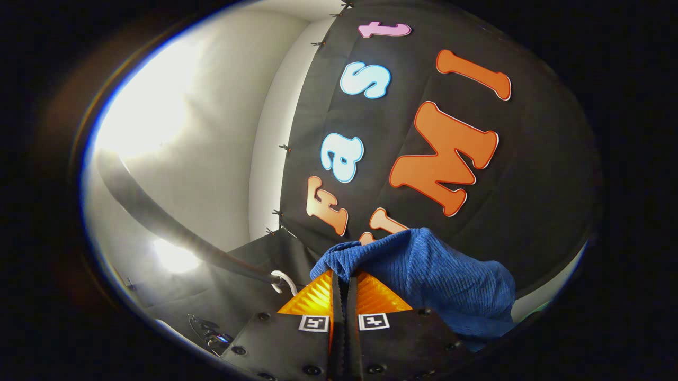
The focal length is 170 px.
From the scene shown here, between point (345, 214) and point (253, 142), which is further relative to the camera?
point (253, 142)

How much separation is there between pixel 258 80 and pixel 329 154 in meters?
0.964

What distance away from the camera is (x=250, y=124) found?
1100mm

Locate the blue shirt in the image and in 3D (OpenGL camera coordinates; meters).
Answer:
(439, 280), at (0.086, -0.084, -0.110)

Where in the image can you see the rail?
[159,222]

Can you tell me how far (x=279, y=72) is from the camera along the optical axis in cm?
93.1

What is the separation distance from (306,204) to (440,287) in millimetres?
864

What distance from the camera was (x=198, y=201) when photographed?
96.3 cm

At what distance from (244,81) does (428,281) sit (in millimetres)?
1456

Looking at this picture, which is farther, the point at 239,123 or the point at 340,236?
the point at 239,123

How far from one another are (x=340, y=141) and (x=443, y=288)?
75.0 cm

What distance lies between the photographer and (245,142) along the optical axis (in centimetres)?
114.3

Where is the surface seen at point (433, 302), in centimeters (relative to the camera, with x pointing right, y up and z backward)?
(8.5, -11.3, -10.7)

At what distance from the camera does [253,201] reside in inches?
52.25

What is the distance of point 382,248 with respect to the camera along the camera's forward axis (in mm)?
137

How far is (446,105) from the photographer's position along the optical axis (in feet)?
1.381

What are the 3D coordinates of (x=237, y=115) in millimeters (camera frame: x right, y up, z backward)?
(-765, 664, -950)

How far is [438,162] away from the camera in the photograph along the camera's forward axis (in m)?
0.521

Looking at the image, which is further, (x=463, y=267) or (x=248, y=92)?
(x=248, y=92)
